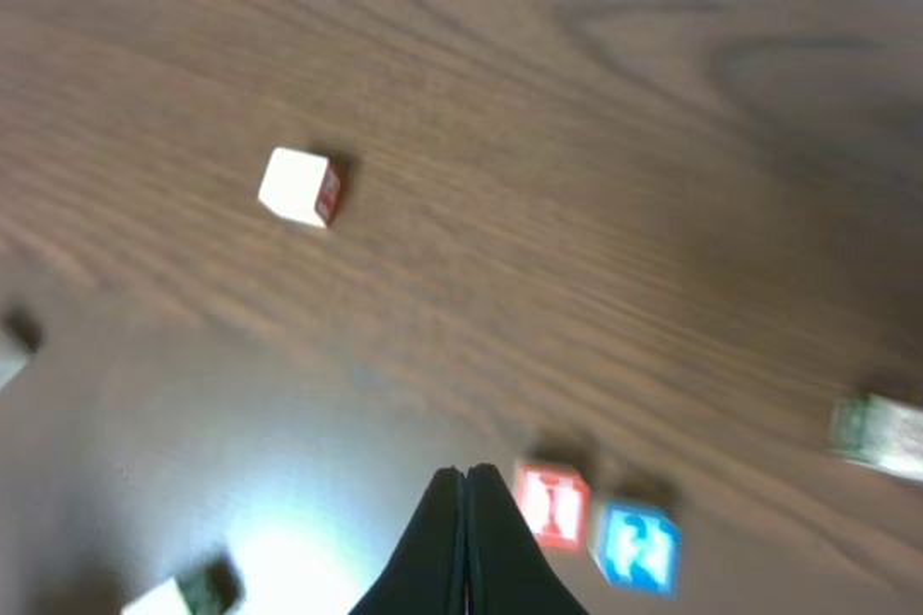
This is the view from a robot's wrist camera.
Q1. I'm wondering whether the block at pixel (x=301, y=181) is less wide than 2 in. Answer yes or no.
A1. yes

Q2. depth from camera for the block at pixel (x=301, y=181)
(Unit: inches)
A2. approx. 11.5 in

